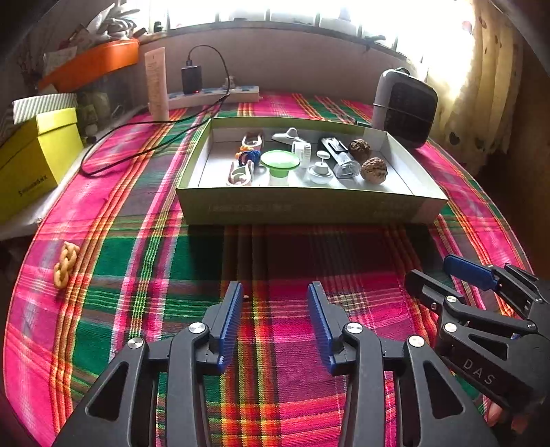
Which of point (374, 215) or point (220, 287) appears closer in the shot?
point (220, 287)

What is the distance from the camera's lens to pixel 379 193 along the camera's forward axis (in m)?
0.14

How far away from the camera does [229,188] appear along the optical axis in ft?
0.44

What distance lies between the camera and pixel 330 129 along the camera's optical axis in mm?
242

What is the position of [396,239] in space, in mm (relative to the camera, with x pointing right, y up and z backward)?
(107, -5, -164)

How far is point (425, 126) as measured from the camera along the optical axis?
0.866 feet

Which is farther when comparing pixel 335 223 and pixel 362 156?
pixel 362 156

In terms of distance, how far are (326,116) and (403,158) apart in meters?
0.20

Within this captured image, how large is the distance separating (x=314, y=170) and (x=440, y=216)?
160 millimetres

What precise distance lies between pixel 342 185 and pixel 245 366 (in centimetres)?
18.1

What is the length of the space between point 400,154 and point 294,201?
7.25 inches

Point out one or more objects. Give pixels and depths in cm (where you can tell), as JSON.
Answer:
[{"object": "shallow green tray", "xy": [303, 206], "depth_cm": 15.1}, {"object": "white knob", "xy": [320, 169], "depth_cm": 18.7}, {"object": "clear-and-black clip", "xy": [339, 156]}, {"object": "small braided yellow chain", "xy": [65, 264]}, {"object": "small grey heater", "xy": [406, 107], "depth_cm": 25.0}, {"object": "black cable", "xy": [137, 154]}]

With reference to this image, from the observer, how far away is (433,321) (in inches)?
4.52

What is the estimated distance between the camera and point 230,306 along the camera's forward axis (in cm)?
9.3

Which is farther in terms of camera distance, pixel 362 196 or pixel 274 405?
pixel 362 196

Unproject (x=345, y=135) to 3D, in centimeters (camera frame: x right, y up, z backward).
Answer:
(9.4, 13.0, -24.9)

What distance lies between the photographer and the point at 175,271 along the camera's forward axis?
0.13 m

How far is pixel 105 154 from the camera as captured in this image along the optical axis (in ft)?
0.77
